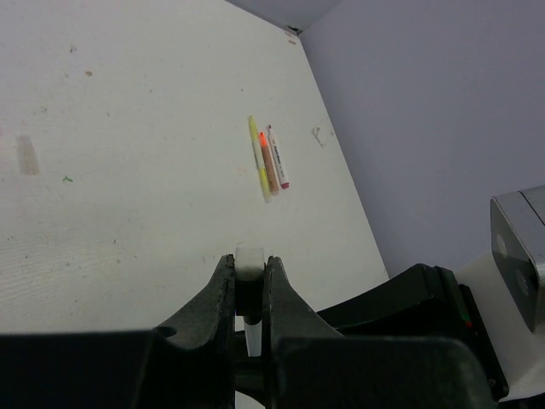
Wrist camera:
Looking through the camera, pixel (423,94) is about 0.694 m away.
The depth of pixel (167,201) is 0.367 m.
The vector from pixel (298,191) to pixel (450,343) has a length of 0.538 m.
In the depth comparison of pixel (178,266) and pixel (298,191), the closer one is pixel (178,266).
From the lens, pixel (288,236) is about 0.509 m away.
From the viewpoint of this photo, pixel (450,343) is 0.034 m away.
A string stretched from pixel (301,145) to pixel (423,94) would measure 0.297 m.
